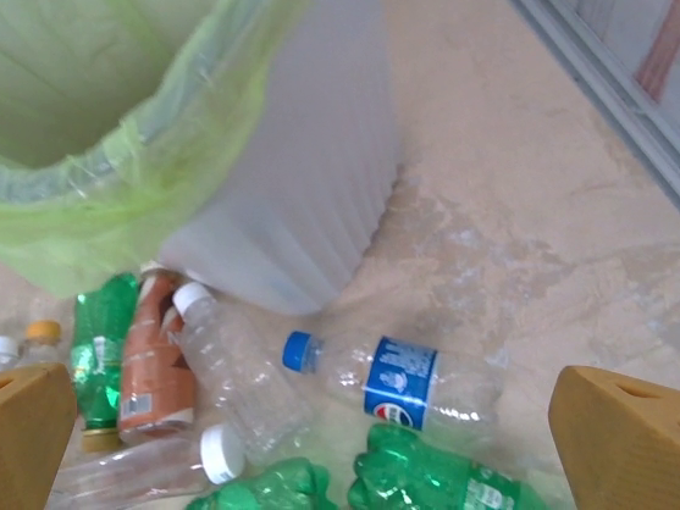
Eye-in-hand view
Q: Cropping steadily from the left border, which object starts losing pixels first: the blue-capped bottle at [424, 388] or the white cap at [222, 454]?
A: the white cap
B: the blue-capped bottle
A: A
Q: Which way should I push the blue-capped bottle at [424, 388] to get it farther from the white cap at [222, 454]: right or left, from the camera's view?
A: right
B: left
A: A
